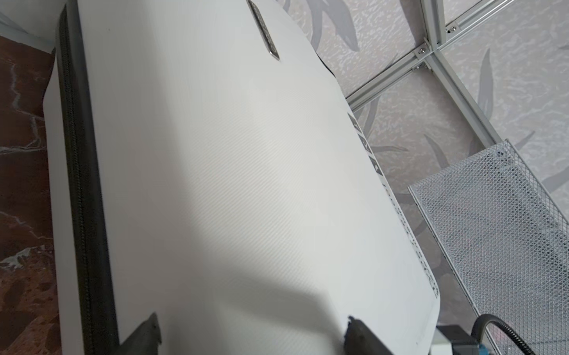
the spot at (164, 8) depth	127mm
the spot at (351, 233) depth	148mm
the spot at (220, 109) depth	110mm
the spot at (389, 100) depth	738mm
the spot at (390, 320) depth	143mm
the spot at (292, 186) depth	116mm
